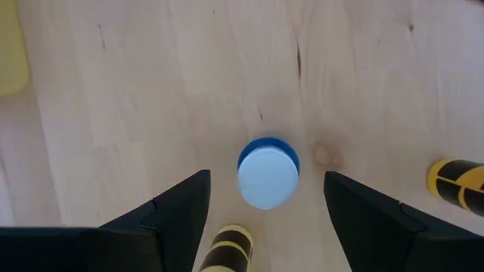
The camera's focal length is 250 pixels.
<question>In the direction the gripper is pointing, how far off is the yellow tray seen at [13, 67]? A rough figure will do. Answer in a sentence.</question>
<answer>In the pointing direction, the distance still to close between the jaws and the yellow tray seen at [13, 67] is 5 in.</answer>
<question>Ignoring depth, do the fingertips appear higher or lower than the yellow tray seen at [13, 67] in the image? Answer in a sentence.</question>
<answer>In the image, the fingertips appear lower than the yellow tray seen at [13, 67].</answer>
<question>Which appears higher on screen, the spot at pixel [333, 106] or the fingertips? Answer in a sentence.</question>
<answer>The spot at pixel [333, 106] is higher in the image.</answer>
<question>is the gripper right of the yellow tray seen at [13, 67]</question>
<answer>yes</answer>
